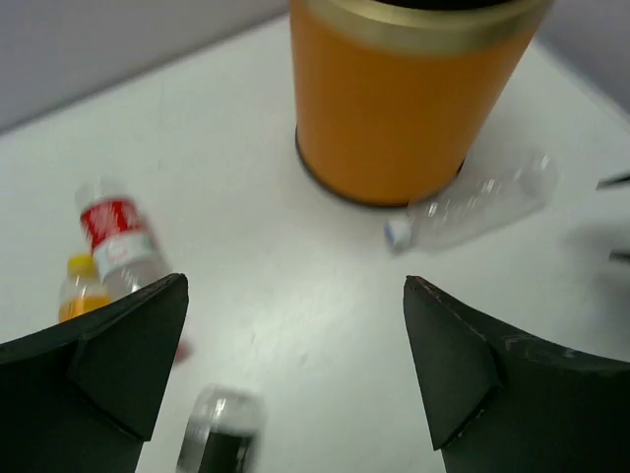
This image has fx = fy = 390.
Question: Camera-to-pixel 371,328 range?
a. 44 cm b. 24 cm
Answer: a.

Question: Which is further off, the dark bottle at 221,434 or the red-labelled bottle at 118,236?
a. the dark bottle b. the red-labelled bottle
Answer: b.

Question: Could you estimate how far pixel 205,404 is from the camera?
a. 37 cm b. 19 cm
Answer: a.

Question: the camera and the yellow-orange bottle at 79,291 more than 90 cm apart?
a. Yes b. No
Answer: b.

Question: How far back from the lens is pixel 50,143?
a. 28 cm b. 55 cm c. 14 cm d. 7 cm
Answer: b.

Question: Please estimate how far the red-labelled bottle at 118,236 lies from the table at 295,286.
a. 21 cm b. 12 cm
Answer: a.

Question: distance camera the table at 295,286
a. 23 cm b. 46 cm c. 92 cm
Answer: b.

